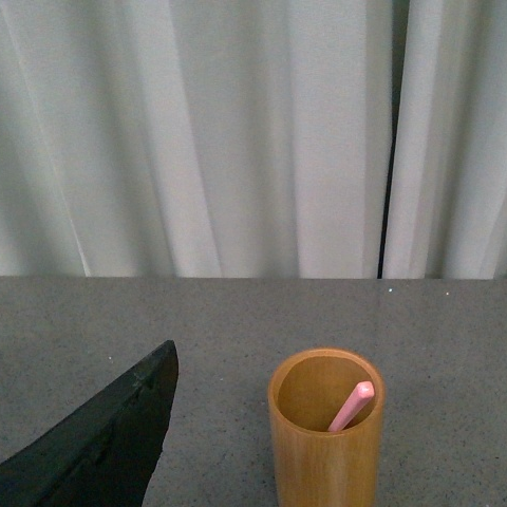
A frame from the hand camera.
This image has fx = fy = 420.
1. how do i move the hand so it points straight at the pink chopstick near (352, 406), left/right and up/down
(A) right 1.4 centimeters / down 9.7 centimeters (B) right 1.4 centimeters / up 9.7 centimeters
A
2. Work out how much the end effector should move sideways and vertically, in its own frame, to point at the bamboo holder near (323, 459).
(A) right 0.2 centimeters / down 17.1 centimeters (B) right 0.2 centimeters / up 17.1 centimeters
A
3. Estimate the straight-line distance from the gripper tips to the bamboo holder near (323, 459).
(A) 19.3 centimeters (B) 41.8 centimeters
A
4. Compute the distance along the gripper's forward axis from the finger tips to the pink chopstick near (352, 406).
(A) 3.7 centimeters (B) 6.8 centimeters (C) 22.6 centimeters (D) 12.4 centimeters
B
